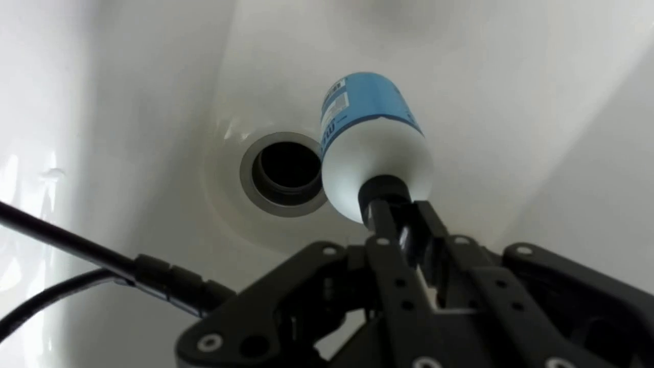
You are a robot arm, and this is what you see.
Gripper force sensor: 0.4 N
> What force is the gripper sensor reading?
0.4 N
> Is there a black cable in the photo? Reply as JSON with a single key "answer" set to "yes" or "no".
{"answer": "yes"}
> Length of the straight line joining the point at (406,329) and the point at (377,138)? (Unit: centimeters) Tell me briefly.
~12.3 cm
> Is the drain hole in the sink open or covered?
Open
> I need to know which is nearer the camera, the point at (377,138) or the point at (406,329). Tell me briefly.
The closer one is the point at (406,329).
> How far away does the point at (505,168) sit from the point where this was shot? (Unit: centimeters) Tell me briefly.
About 43.2 cm.
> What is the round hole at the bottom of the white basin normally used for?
Draining water
